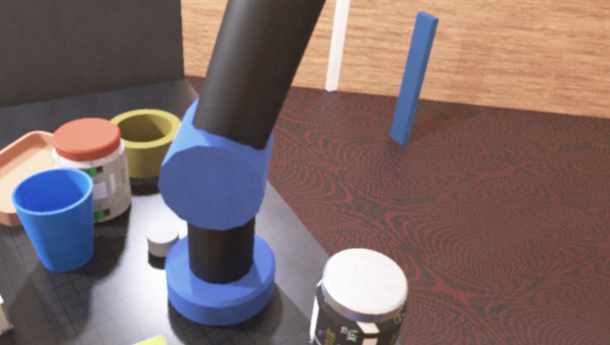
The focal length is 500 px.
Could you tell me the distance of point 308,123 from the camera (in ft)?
8.530

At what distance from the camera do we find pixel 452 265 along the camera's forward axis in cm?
186.4

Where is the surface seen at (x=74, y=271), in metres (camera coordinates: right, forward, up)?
(-0.242, 0.517, -0.104)

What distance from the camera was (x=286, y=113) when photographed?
2.671 metres

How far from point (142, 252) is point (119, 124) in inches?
8.41

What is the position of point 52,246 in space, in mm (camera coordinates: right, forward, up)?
(-251, 486, -73)

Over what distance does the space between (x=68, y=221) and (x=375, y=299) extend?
11.88 inches

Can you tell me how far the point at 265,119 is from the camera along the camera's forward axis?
1.245ft

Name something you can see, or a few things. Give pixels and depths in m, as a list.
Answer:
- jar [356,320]: 0.368 m
- cup [60,228]: 0.473 m
- cylinder [162,237]: 0.540 m

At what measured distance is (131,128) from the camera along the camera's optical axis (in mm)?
699

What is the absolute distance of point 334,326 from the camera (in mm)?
380

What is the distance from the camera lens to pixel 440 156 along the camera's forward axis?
8.084 ft

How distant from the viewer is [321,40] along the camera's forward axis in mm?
2776

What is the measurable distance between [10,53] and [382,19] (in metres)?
2.213
